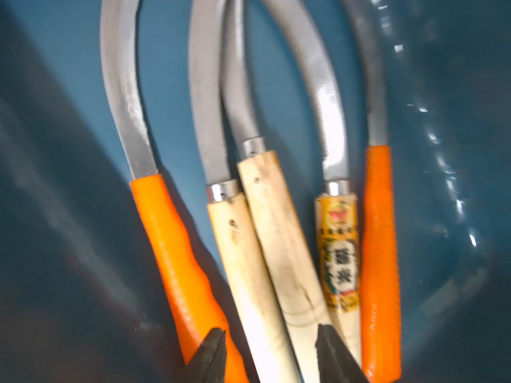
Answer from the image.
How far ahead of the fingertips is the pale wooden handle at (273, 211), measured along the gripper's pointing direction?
4.3 centimetres
